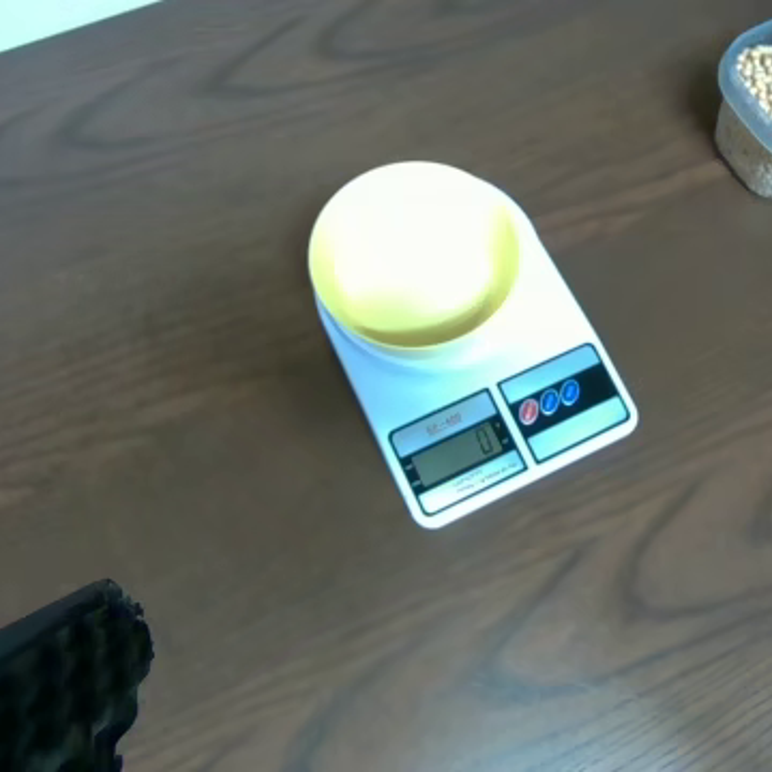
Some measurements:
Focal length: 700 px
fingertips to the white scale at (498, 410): 329 millimetres.
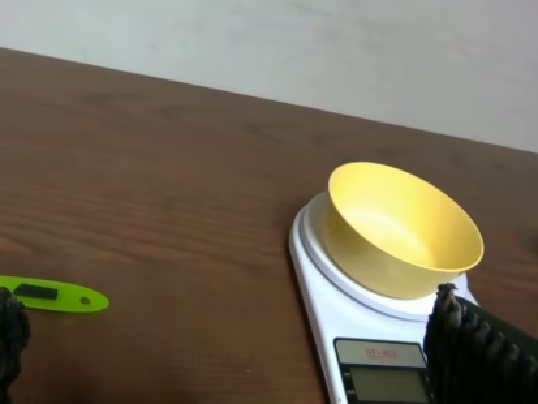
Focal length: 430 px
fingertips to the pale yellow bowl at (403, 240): 294 millimetres.
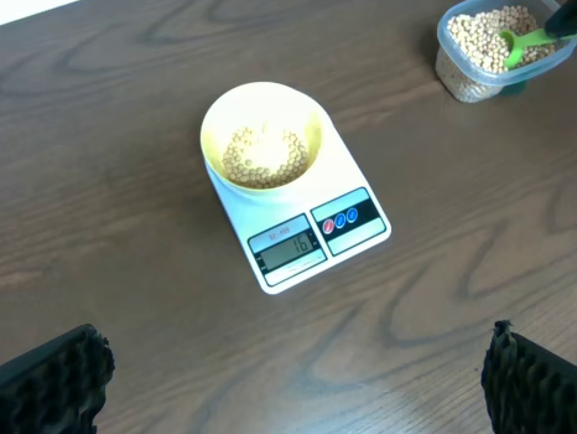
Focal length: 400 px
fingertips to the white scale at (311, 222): 330 millimetres.
